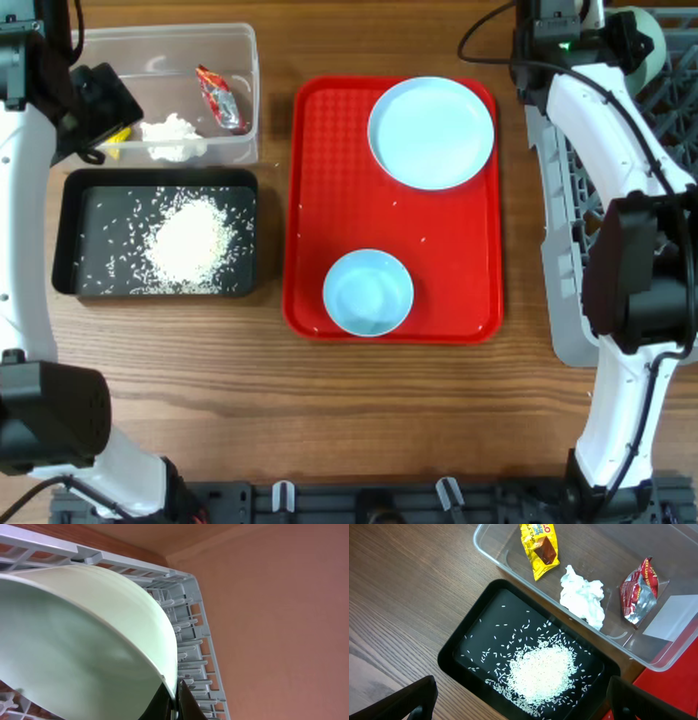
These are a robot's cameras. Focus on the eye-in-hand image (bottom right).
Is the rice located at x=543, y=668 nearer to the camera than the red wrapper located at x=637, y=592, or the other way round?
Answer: The red wrapper.
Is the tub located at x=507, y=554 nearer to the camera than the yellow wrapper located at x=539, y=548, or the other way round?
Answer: The yellow wrapper.
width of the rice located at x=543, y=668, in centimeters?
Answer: 13cm.
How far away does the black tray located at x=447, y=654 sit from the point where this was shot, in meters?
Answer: 0.33m.
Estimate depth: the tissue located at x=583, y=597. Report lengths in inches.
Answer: 12in.
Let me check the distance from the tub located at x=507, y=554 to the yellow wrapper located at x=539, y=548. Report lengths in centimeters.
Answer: 7cm.
